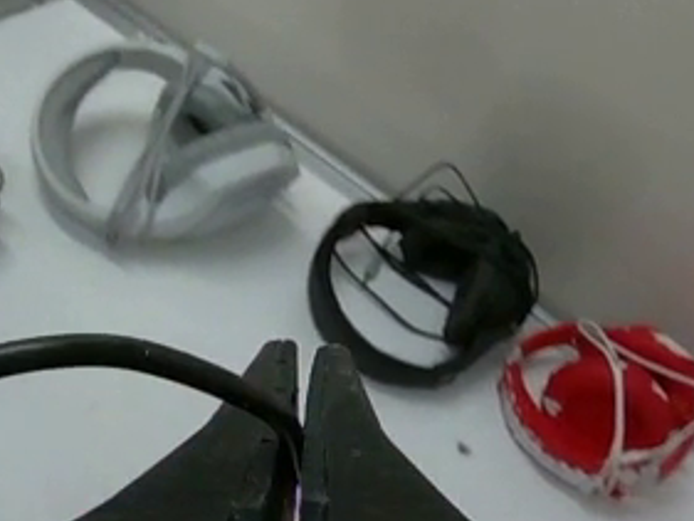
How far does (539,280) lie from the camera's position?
84.0 centimetres

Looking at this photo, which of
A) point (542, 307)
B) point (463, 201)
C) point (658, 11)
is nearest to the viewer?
point (658, 11)

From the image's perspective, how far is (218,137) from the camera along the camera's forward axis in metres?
0.706

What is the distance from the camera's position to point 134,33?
3.130ft

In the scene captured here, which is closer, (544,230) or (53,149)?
(53,149)

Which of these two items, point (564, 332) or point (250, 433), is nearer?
point (250, 433)

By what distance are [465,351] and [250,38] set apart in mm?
383

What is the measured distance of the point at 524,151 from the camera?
78.6 centimetres

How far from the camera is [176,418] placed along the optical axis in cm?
65.1

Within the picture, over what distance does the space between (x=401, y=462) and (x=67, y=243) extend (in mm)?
667

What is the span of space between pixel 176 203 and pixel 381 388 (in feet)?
0.665

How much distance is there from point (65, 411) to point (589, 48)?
1.469 ft

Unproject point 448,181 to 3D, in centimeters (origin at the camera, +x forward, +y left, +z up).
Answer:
(85.0, -8.8, 6.9)

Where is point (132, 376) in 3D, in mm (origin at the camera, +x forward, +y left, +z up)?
(665, 147, -79)

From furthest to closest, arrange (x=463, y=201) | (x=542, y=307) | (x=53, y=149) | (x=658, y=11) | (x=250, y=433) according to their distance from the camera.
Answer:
(x=542, y=307), (x=463, y=201), (x=53, y=149), (x=658, y=11), (x=250, y=433)

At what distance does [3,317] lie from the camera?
66.7cm

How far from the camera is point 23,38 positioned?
875mm

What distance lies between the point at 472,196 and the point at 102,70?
326mm

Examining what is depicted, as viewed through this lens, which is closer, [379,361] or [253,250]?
[379,361]

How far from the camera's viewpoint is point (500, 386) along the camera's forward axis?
2.463ft

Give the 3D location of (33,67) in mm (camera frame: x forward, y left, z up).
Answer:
(852, 278, 171)

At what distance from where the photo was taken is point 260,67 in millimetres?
925
